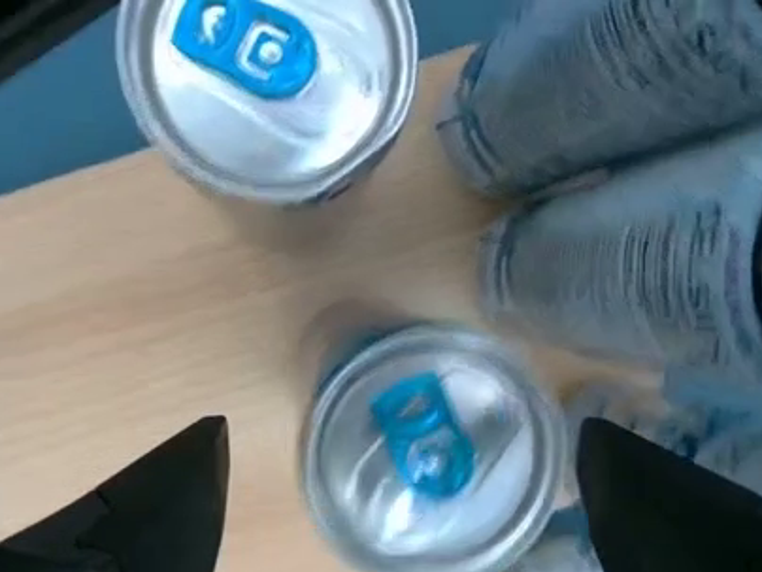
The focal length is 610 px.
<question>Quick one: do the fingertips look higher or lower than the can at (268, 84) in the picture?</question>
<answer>lower</answer>
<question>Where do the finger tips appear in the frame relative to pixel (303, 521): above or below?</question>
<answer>above</answer>
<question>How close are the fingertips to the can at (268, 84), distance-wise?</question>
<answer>67 millimeters</answer>
